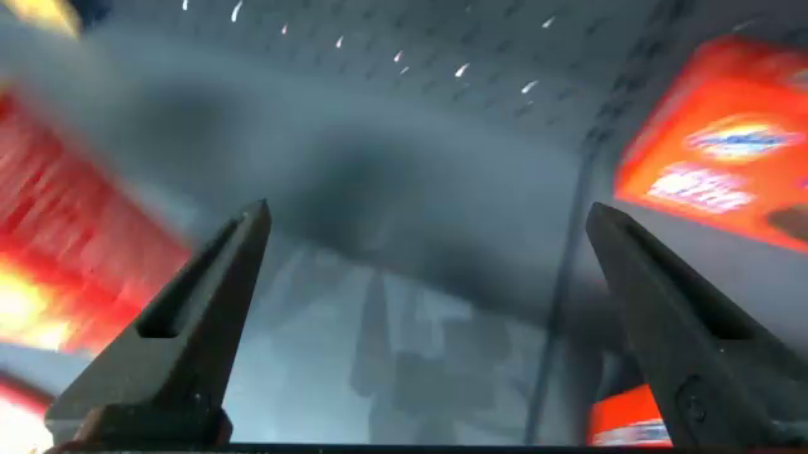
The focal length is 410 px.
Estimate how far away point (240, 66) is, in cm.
35.6
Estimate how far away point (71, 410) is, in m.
0.06
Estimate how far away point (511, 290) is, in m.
0.26
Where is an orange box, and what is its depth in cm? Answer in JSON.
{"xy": [713, 168], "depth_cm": 24.2}
